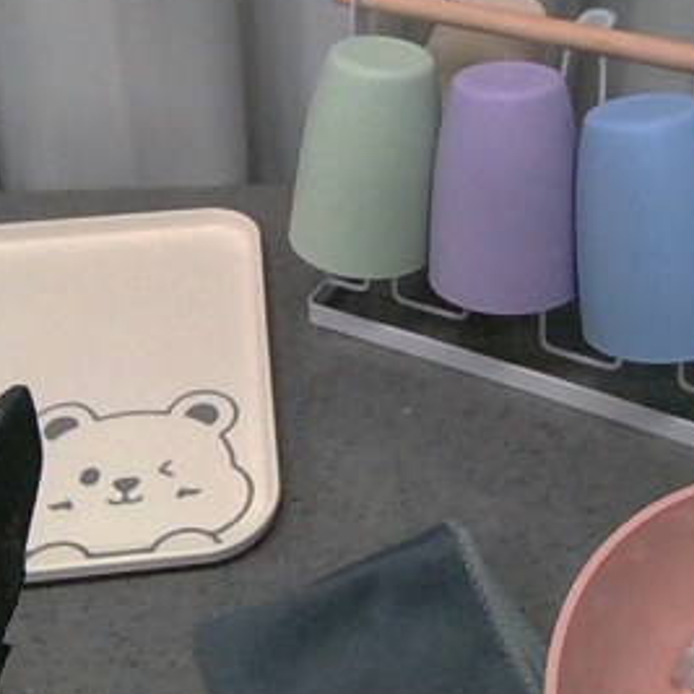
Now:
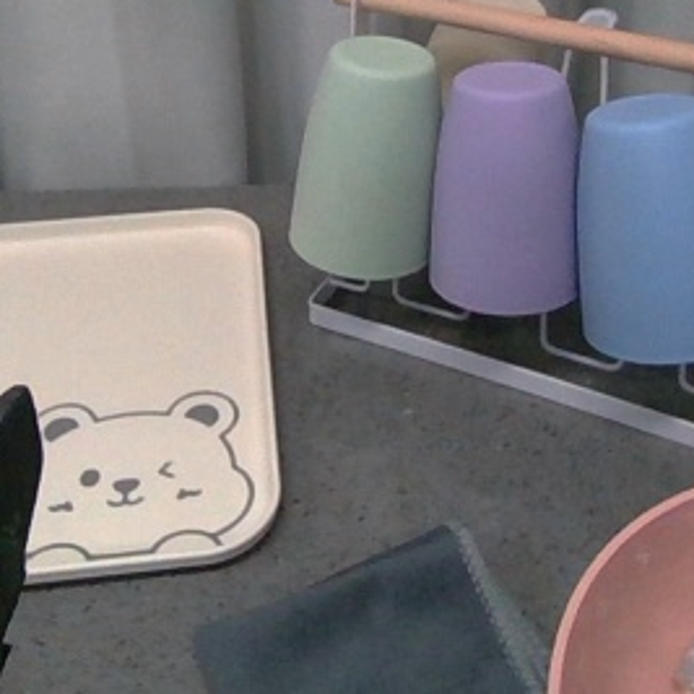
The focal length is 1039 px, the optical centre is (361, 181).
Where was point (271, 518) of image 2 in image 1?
[270, 516]
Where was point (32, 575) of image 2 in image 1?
[32, 574]
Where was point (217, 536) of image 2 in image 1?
[216, 535]
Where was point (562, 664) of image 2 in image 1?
[559, 661]
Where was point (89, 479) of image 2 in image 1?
[89, 478]
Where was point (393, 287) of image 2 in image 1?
[392, 286]
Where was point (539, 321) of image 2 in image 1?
[537, 320]
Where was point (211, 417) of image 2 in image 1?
[211, 416]
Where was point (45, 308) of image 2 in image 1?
[45, 307]
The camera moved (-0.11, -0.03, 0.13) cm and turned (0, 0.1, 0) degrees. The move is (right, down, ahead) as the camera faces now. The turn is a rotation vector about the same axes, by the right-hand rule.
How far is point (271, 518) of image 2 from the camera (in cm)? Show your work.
Same point in image 1: (270, 516)
Lens distortion: small
Corrected for the turn = (270, 516) rotated by (0, -0.1, 0) degrees = (268, 516)
Disparity in x = 268 − 271 = -3 px, too small to triangulate
Depth by eye ≈ 46.1 cm
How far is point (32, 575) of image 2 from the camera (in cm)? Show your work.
Same point in image 1: (32, 574)
Lens distortion: small
Corrected for the turn = (32, 574) rotated by (0, -0.1, 0) degrees = (30, 574)
Disparity in x = 30 − 32 = -2 px, too small to triangulate
Depth by eye ≈ 43.6 cm
